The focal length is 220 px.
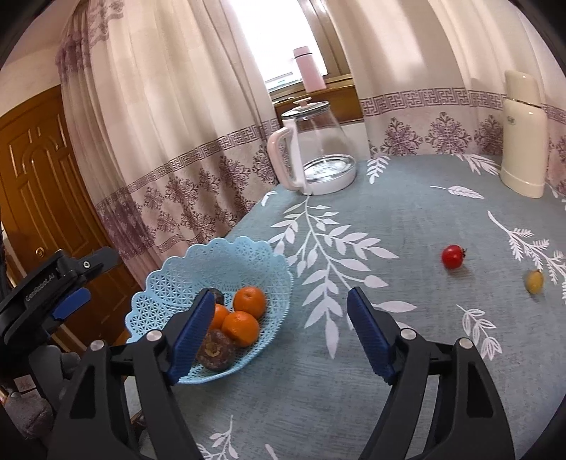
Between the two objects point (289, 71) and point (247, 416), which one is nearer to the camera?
point (247, 416)

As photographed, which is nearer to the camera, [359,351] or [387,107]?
[359,351]

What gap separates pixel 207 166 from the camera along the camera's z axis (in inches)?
28.93

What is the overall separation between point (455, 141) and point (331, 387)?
2.139ft

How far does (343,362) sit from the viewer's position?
17.2cm

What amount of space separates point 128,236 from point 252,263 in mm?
1326

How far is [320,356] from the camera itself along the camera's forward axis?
0.186 metres

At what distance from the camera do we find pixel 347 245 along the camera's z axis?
0.999ft

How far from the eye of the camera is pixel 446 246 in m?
0.230

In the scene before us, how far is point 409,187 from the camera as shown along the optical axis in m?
0.367

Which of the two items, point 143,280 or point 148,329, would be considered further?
point 143,280

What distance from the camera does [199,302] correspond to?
0.329ft

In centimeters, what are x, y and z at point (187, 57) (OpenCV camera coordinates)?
(-33.1, -61.9, 52.4)

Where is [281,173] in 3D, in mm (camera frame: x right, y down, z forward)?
(-1, -121, 429)

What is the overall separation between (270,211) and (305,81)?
0.445 metres

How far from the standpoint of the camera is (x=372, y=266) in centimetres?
25.7

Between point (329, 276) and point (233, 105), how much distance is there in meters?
0.603
